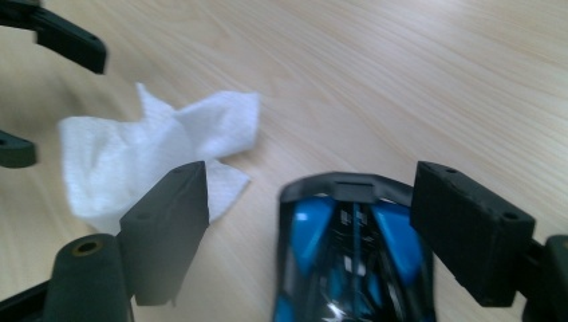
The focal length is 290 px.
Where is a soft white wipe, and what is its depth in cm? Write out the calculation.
Location: (121, 154)
Endpoints: (63, 164), (250, 148)
Apparent size = √((250 - 63)² + (164 - 148)²) = 188 px
Actual size ≈ 10.6 cm
Depth = focal length · actual size / apparent size = 290 · 10.6 / 188 = 16.4 cm
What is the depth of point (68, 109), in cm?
21.8
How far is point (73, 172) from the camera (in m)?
0.160
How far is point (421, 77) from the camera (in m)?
0.213
